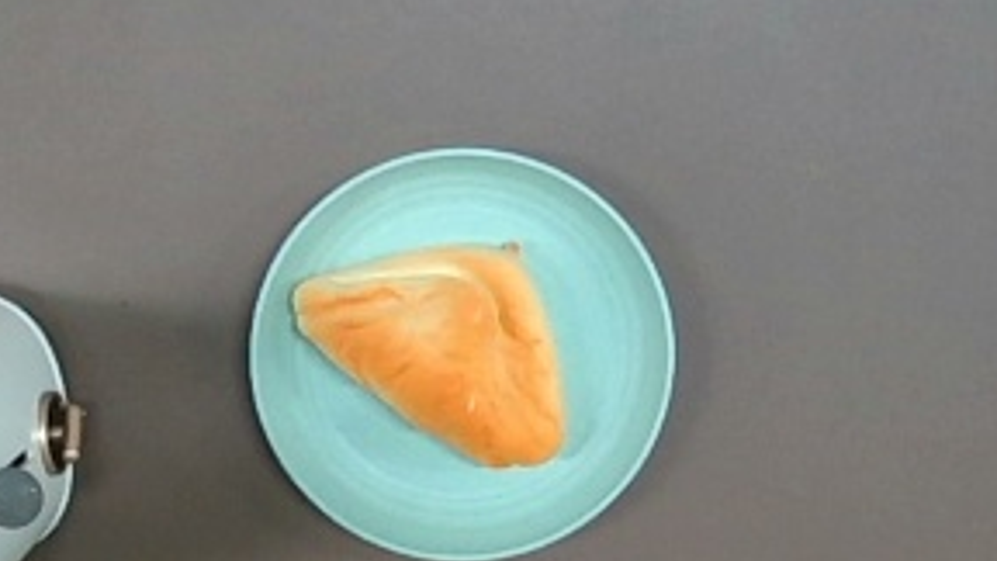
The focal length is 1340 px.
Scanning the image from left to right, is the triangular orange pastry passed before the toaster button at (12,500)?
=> no
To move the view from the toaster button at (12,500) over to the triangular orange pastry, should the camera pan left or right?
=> right
